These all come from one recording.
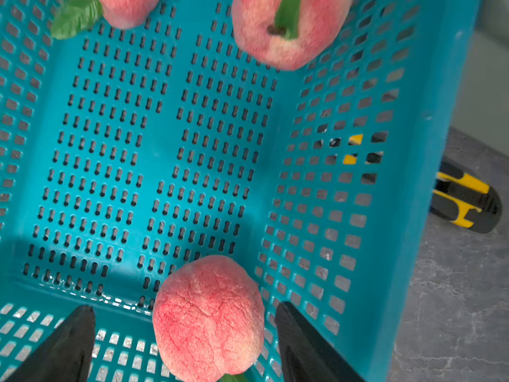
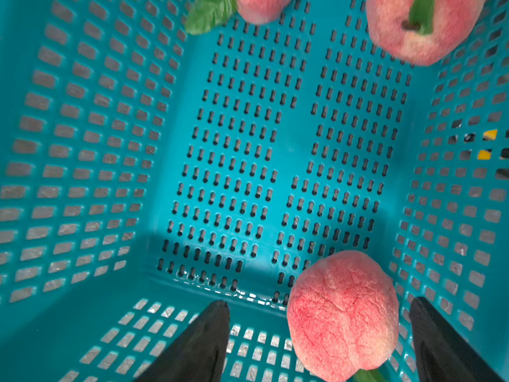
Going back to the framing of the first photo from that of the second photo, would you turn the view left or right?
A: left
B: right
B
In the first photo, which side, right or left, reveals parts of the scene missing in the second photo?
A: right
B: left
A
